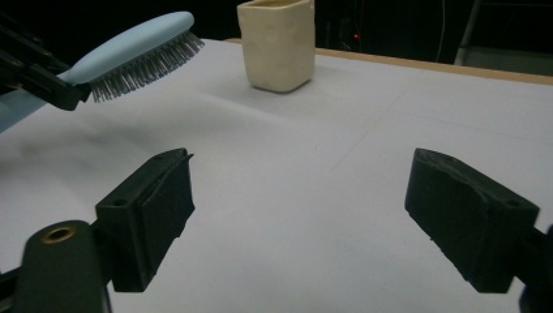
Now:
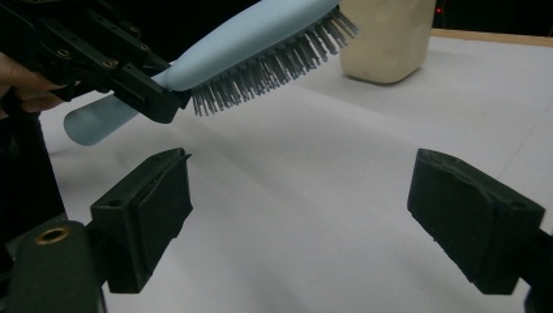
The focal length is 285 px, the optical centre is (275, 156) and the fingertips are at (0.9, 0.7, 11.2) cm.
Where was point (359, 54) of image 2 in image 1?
[258, 67]
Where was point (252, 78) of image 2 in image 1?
[136, 75]
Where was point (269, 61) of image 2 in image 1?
[146, 63]
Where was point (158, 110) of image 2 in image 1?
[63, 98]
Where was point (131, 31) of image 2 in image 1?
[34, 41]
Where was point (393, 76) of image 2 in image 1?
[286, 85]
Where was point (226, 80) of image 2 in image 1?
[117, 76]
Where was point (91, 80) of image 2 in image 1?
[2, 75]
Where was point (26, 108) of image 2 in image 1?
out of view
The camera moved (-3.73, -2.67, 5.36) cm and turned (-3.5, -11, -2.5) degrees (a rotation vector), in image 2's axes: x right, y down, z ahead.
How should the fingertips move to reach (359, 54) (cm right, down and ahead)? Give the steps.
In image 1: (258, 67)
Lens distortion: small
Without the rotation = (258, 67) rotated by (3.5, 11, 2.5) degrees = (318, 47)
Parallax in x = 318 − 359 = -41 px
Pixels from centre = 318 − 275 = 43 px
Depth = (focal length × move right − pixels from centre × move ahead) ÷ parallax = (285 × (-3.73) − 43 × 5.36) ÷ (-41) = (-1063.05 − 230.48) ÷ (-41) = -1293.53 ÷ (-41) = 31.5 cm
Right of the camera = (x − centre x) × depth ÷ focal length = (359 − 275) × 31.5 ÷ 285 = 9.3 cm
Down from the camera = (y − centre y) × depth ÷ focal length = (54 − 156) × 31.5 ÷ 285 = -11.3 cm
Offset = (right, down, depth) − fingertips = (9.3, -11.3, 31.5) − (0.9, 0.7, 11.2) = (8.4, -12.0, 20.3) cm
Between the fingers? no
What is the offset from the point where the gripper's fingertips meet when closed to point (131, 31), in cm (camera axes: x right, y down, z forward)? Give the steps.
In image 1: (34, 41)
Lens distortion: small, but there's too little parallax to triangulate reliably
Estimated depth ≈ 20.9 cm
Right of the camera ≈ -10.8 cm
Down from the camera ≈ -9.2 cm
Offset = (right, down, depth) − fingertips = (-10.8, -9.2, 20.9) − (0.9, 0.7, 11.2) = (-11.7, -9.9, 9.7) cm
Between the fingers? no
